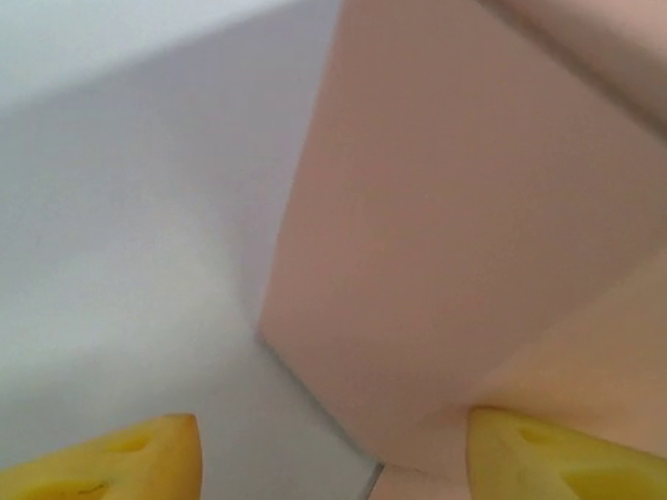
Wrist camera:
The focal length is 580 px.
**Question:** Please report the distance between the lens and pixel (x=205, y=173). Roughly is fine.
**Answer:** 152 millimeters

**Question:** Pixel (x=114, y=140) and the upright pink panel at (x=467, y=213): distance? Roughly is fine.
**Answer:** 110 millimeters

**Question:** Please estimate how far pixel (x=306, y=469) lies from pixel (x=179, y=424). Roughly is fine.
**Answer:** 50 millimeters

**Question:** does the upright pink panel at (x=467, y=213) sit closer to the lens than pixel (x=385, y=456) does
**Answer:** Yes

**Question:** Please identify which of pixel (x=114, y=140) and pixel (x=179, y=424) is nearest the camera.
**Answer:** Pixel (x=179, y=424)

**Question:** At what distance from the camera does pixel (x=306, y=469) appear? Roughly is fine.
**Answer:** 127 millimeters

